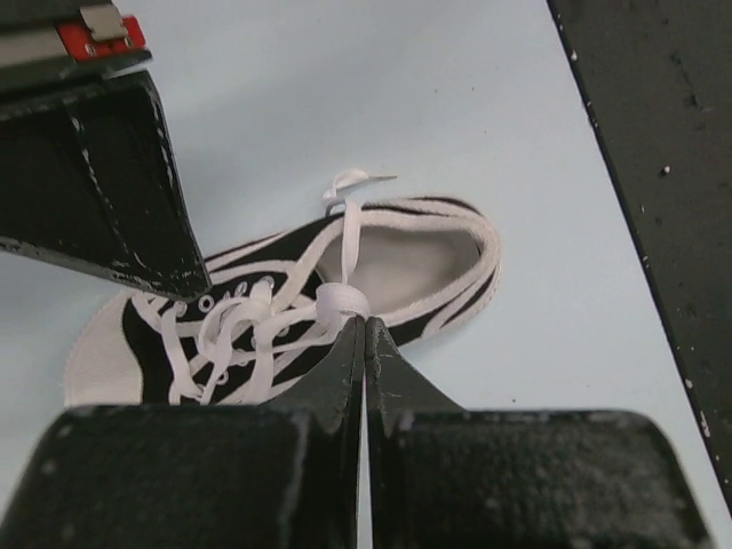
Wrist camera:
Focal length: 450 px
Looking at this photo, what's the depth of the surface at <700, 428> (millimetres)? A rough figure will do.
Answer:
Approx. 261 mm.
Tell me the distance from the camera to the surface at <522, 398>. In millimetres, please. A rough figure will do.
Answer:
Approx. 265 mm.
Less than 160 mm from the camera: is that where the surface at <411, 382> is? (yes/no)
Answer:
Yes.
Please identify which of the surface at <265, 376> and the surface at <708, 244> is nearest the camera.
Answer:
The surface at <265, 376>.
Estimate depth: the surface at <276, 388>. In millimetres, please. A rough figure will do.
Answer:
Approx. 211 mm.
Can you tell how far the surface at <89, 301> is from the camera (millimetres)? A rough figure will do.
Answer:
Approx. 272 mm.
